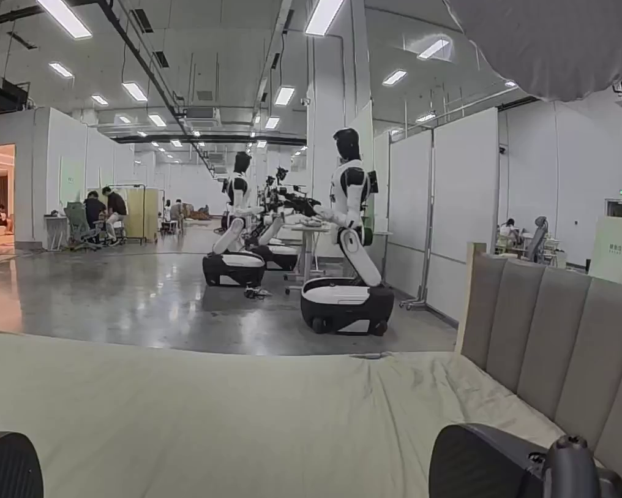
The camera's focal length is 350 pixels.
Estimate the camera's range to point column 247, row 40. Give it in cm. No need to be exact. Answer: 706 cm.
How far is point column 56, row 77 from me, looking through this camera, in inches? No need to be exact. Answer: 253 in.
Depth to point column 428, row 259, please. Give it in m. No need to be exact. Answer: 3.48 m.
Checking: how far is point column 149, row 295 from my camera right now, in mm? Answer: 3426 mm.
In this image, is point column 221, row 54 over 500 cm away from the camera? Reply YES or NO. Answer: YES.
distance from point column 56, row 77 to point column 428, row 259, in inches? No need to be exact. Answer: 359 in.
